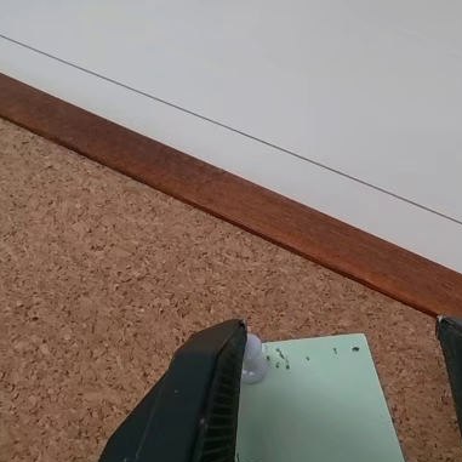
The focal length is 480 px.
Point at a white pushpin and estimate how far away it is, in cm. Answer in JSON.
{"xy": [256, 364], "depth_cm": 11.3}
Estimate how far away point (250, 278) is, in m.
0.132
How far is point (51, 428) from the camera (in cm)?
10.1
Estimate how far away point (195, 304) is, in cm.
12.4
